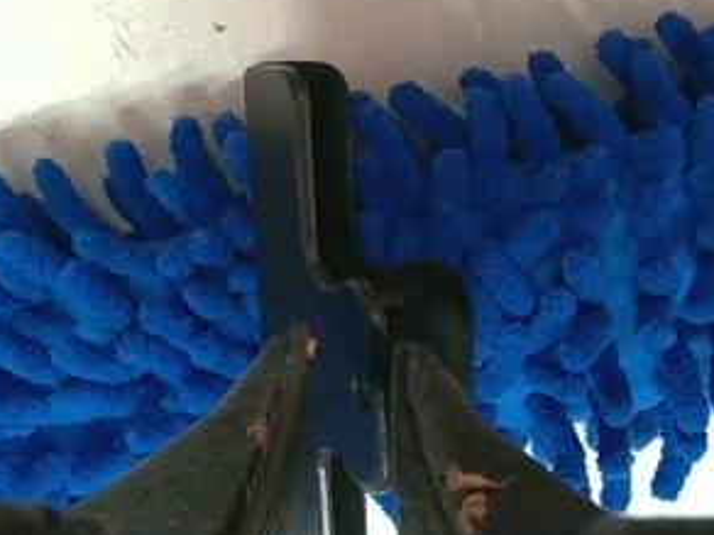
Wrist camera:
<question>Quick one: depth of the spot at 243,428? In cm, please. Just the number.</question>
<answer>10.7</answer>
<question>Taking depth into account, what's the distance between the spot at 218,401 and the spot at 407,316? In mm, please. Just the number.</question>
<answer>36</answer>
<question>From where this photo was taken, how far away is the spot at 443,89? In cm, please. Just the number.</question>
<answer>20.0</answer>
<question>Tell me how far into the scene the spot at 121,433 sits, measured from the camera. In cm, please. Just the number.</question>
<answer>19.3</answer>
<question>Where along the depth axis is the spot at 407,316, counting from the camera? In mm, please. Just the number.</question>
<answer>140</answer>
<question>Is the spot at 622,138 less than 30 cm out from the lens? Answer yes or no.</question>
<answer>Yes.</answer>
